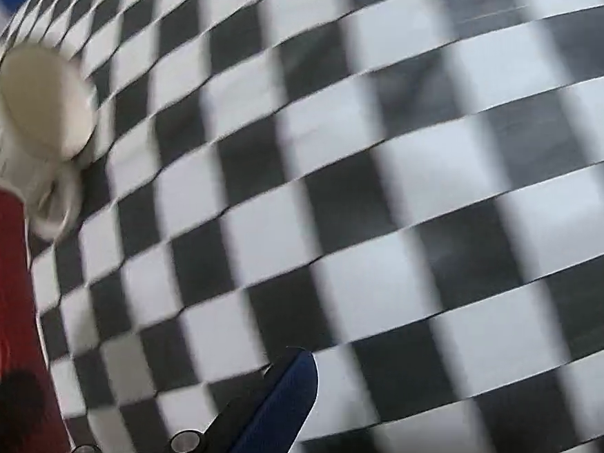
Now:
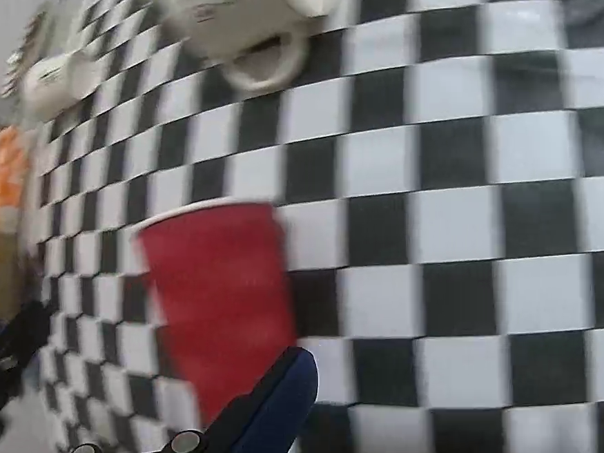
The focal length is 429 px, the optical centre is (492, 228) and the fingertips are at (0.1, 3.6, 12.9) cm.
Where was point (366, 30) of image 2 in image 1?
[119, 149]
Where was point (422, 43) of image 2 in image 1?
[160, 148]
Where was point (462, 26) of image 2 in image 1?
[194, 115]
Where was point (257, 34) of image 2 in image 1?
[36, 187]
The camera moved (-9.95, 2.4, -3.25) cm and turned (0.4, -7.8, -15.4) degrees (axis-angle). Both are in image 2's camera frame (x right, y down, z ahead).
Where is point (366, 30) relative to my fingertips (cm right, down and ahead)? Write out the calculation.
In image 1: (119, 149)
Lens distortion: too large to triangulate
Depth by eye ~ 24.5 cm
Right of the camera ~ -8.0 cm
Down from the camera ~ -12.6 cm
Offset = (right, down, depth) - fingertips = (-8.0, -12.6, 24.5) - (0.1, 3.6, 12.9) = (-8.1, -16.2, 11.6) cm
Would the fingertips close on that exact spot? no
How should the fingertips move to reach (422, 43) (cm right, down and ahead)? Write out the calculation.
In image 1: (160, 148)
Lens distortion: too large to triangulate
Depth by eye ~ 23.9 cm
Right of the camera ~ -4.2 cm
Down from the camera ~ -11.1 cm
Offset = (right, down, depth) - fingertips = (-4.2, -11.1, 23.9) - (0.1, 3.6, 12.9) = (-4.3, -14.7, 11.0) cm
Would the fingertips close on that exact spot? no
